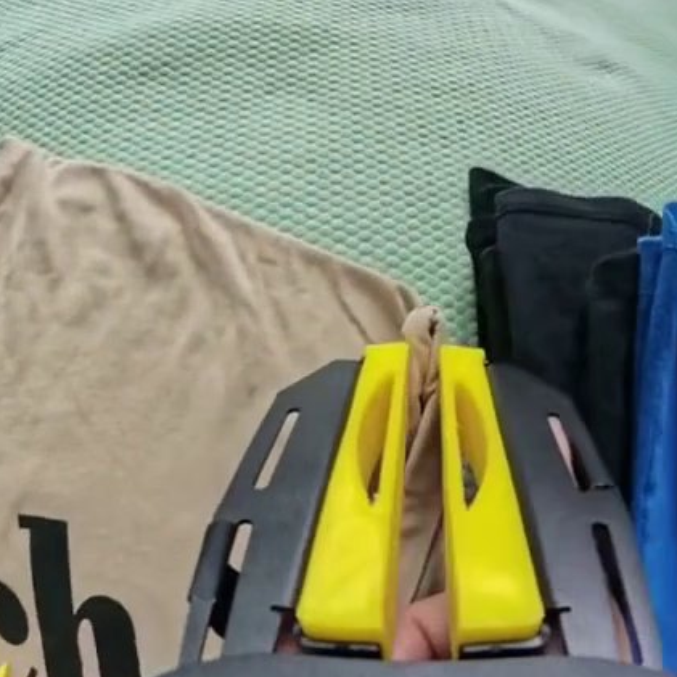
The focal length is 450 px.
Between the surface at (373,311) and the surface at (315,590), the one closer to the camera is the surface at (315,590).
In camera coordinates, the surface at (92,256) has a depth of 19.5 centimetres.
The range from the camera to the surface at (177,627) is 15.7 centimetres.
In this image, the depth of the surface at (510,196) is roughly 17.1 centimetres.
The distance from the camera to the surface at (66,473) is 16.8 centimetres.
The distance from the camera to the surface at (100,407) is 17.7 centimetres.
